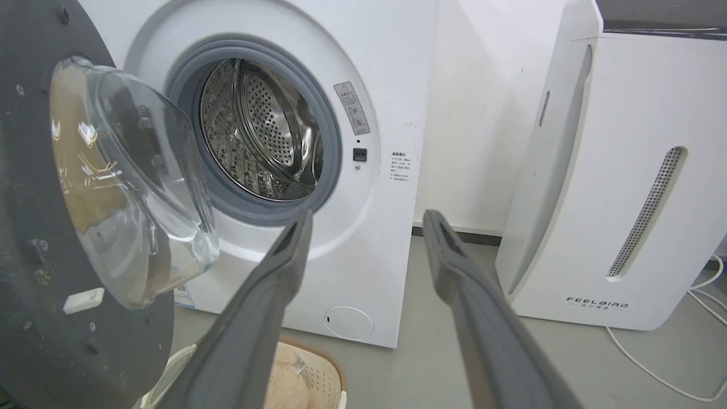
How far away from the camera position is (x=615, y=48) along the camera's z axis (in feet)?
1.406

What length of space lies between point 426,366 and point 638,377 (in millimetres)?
492

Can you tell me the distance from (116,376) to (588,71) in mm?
767

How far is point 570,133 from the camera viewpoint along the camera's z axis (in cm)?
54.3

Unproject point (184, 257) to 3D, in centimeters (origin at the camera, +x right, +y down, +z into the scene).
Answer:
(-19.5, 6.3, 30.6)

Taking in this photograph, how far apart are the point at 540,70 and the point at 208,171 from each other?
901 millimetres

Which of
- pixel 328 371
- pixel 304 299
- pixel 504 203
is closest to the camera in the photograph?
pixel 328 371

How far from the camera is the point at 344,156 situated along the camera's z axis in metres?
0.473

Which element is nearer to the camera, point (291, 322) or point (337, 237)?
point (337, 237)

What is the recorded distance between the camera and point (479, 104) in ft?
2.784

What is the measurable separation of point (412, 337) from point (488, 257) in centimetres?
45.3

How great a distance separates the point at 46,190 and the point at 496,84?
94.0 centimetres

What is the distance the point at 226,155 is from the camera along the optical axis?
0.800m

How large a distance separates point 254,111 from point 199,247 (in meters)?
0.666

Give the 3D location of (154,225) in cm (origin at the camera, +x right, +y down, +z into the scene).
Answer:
(-20.5, 2.5, 27.5)

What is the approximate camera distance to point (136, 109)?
30.1 cm

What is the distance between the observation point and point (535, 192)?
0.662 m

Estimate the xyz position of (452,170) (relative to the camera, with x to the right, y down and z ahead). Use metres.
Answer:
(0.313, -0.105, 0.960)

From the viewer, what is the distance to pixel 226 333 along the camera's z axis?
6.4 centimetres

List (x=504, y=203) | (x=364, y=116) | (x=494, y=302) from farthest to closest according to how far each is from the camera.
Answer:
(x=504, y=203), (x=364, y=116), (x=494, y=302)

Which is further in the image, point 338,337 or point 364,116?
point 338,337

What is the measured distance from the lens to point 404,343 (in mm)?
697

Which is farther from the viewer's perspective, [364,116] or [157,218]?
[364,116]
